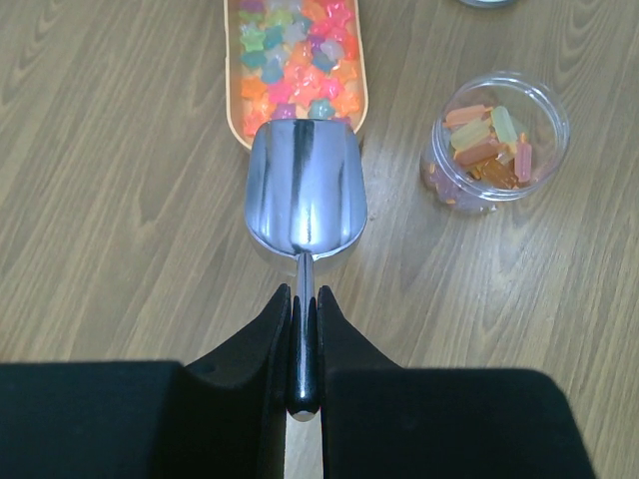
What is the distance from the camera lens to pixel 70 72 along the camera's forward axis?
34.9 centimetres

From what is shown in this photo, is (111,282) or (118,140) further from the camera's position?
(118,140)

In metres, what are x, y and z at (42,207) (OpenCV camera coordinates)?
(-0.238, -0.032, 0.329)

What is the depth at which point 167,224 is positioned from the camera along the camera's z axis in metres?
0.317

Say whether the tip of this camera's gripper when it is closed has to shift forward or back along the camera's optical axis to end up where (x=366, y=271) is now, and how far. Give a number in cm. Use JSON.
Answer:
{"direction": "forward", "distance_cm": 15.0}

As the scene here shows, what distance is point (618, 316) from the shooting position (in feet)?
0.918

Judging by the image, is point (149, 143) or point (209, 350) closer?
point (209, 350)

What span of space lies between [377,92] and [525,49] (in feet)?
0.416

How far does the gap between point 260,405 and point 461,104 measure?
0.273 metres

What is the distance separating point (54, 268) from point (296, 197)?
259 millimetres

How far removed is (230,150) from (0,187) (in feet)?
0.671

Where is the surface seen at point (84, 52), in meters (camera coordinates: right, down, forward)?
(-0.216, -0.174, 0.351)

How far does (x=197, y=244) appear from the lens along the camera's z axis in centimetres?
31.3

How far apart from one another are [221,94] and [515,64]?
0.247 m

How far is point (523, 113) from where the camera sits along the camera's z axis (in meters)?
0.273

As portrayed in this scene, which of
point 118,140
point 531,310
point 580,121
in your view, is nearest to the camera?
point 531,310

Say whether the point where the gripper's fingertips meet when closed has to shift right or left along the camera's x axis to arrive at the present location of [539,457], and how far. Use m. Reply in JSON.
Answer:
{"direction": "right", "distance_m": 0.023}

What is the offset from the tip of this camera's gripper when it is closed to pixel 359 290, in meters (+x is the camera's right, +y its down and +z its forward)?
(0.035, 0.017, 0.148)

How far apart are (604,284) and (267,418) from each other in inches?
11.84

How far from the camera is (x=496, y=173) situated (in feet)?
0.917

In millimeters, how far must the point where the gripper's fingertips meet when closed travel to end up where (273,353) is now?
63

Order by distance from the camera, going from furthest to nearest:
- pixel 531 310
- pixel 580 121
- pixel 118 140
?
pixel 118 140
pixel 580 121
pixel 531 310

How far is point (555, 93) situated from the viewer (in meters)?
0.311

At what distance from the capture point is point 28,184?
0.333m

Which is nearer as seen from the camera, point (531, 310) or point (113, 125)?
point (531, 310)

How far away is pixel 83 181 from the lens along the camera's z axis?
1.081 ft

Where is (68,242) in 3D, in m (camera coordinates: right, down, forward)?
(-0.211, -0.001, 0.321)
